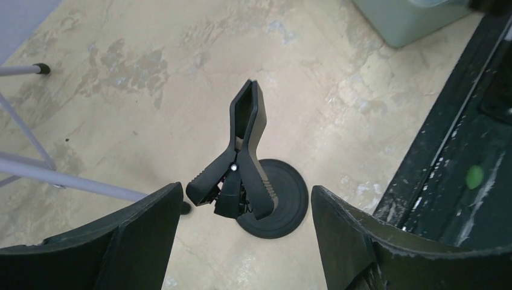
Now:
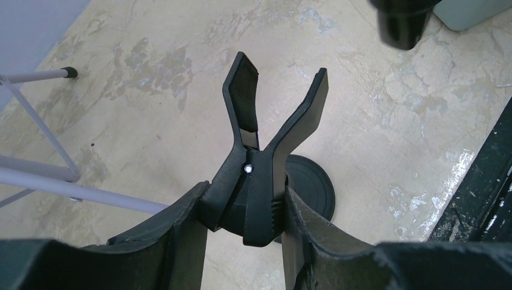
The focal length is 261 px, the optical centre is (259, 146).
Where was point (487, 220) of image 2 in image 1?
[414, 201]
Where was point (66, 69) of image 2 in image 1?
[38, 66]
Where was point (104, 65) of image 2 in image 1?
[79, 63]
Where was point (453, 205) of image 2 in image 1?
[391, 190]
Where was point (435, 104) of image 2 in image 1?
[378, 107]
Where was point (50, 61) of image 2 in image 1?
[19, 57]
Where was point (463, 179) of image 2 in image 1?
[398, 169]
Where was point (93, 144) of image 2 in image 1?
[67, 139]
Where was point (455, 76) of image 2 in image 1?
[394, 84]
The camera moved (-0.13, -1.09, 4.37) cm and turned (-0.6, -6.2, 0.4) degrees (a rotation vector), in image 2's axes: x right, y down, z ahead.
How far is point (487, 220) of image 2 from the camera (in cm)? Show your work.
Match in image 1: (414, 201)
Lens distortion: small
Without the rotation = (414, 201) rotated by (0.6, 6.2, -0.4) degrees = (455, 201)
Parallax in x = 455 − 487 = -32 px
Pixels from centre = 455 − 259 = 196 px
Depth = (focal length × move right − pixels from centre × move ahead) ÷ parallax = (261 × (-0.13) − 196 × 4.37) ÷ (-32) = (-33.93 − 856.52) ÷ (-32) = -890.45 ÷ (-32) = 27.8 cm
